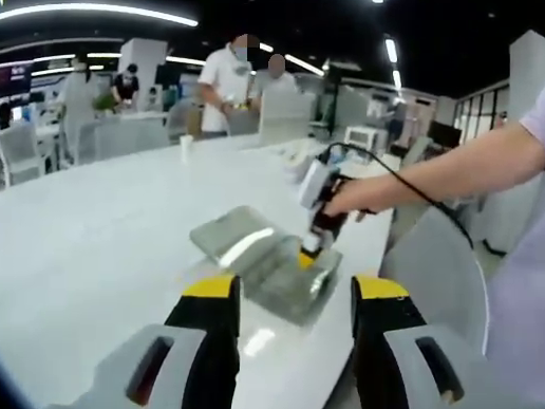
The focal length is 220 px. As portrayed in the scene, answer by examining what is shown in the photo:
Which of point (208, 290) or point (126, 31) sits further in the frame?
point (126, 31)

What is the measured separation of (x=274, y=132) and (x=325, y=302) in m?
1.245

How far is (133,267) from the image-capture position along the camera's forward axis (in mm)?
361

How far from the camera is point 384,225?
0.610 meters

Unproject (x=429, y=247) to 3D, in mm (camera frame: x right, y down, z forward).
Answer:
(286, 89, 338)

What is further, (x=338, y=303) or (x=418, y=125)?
(x=418, y=125)

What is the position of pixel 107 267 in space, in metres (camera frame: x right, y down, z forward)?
(-0.323, 0.132, 0.338)

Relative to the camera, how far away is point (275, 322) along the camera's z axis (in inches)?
12.25

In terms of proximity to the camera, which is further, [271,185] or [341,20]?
[341,20]

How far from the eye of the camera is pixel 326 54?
443.1 centimetres

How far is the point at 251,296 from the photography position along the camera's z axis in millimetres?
356

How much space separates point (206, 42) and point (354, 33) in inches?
133.06

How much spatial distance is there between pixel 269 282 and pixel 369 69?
5940 mm

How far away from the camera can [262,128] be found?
130.7cm

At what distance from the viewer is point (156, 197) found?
2.060ft

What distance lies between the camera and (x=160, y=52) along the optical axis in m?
4.035

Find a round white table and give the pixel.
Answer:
(82,243)

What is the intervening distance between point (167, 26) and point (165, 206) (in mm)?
5364
